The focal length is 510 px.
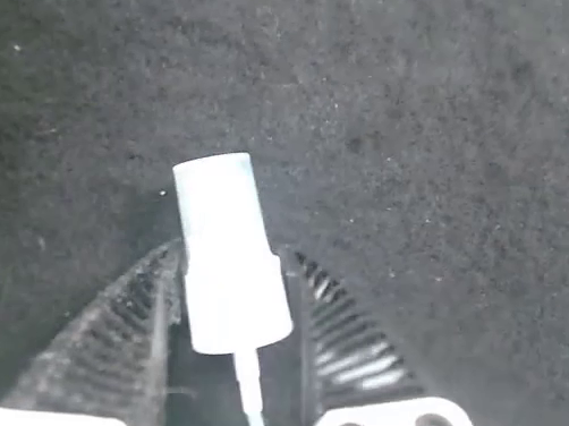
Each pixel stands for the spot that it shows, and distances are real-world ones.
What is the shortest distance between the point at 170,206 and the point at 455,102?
10.6 centimetres

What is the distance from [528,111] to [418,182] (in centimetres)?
5.9

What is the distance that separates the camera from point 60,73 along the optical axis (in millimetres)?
130

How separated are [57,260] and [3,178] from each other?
24mm

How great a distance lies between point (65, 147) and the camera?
0.13 meters

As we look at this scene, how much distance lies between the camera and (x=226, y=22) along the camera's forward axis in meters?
0.15

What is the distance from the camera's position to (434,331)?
6.59 inches

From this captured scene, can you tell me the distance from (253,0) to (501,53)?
0.10 meters

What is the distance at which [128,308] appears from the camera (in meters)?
0.10

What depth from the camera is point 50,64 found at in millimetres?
129

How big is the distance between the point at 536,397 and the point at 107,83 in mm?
171

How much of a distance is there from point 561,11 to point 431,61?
72mm

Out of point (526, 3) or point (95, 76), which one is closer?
point (95, 76)

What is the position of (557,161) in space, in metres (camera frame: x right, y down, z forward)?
(0.102, -0.019, 0.197)

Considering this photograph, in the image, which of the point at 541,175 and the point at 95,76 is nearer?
the point at 95,76

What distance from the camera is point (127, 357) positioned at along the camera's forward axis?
9.2cm

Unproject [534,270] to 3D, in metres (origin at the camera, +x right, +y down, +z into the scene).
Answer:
(0.088, 0.020, 0.187)

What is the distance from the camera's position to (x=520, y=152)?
190mm

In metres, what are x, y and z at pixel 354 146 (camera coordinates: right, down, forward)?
(0.022, -0.021, 0.162)

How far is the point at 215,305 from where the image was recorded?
0.12 metres
